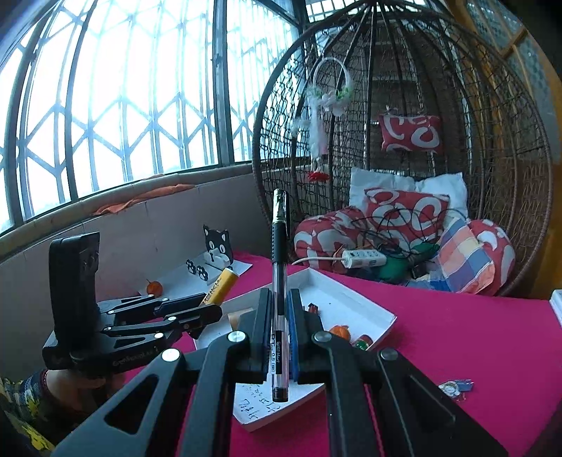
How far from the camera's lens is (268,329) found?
8.6cm

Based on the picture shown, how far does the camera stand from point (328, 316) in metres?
0.406

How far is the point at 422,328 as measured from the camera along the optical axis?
0.319 m

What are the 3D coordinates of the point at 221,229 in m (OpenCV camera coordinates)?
(-0.208, -0.028, 0.773)

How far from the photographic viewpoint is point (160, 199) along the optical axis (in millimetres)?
557

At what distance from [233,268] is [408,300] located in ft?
1.562

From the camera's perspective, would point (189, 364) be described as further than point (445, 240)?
No

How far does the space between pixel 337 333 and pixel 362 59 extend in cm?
102.8

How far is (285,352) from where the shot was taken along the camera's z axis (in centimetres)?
10.2

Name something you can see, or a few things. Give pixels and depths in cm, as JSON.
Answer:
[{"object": "black gel pen", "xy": [280, 281], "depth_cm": 12.3}]

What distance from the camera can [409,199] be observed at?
0.772 metres

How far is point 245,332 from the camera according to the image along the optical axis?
0.279ft

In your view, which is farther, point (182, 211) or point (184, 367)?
point (182, 211)

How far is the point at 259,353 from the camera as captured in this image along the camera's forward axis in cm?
7.3

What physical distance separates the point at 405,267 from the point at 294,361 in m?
0.593

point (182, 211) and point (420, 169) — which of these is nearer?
point (182, 211)

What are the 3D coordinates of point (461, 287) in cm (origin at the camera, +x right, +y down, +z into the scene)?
(45.9, 12.4, 38.6)

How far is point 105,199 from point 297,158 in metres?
0.701
